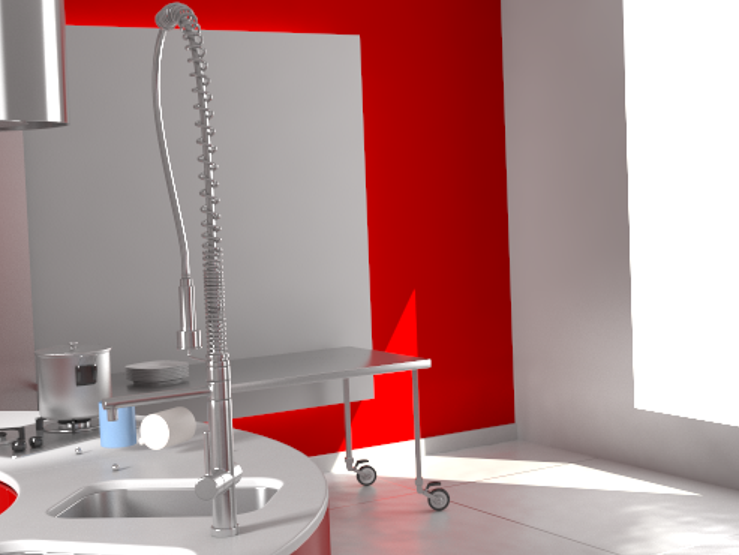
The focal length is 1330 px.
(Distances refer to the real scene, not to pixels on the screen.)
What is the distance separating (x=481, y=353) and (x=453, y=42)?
1.71 metres

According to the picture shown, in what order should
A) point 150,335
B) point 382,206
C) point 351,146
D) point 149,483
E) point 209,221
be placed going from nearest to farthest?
1. point 209,221
2. point 149,483
3. point 150,335
4. point 351,146
5. point 382,206

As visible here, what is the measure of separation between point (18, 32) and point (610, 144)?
402 cm

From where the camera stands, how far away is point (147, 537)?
7.57 feet

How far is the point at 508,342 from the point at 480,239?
0.62 m

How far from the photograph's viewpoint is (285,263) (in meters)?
6.37

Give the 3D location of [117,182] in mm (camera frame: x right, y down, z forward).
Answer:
(-1110, -422, 5925)

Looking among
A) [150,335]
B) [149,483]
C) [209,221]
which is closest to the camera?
[209,221]

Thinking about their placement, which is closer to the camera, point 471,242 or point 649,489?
point 649,489

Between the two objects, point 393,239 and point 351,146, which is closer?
point 351,146

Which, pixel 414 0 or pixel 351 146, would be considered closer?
pixel 351 146

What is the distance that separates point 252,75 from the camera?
6241mm

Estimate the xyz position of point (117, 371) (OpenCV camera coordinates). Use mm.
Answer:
(-1113, 414, 5961)

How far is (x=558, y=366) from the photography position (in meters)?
7.13

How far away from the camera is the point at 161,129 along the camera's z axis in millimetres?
2429

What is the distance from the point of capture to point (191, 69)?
19.9 ft

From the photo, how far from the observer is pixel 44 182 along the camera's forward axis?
5.76 metres

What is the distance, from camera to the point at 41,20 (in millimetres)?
3237

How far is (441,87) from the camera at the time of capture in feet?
23.4

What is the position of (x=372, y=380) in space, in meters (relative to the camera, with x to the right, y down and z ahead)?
(0.02, 0.51, 6.64)

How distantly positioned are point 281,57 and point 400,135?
0.97 meters

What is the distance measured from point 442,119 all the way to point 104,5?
194cm

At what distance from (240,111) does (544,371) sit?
2.26 metres
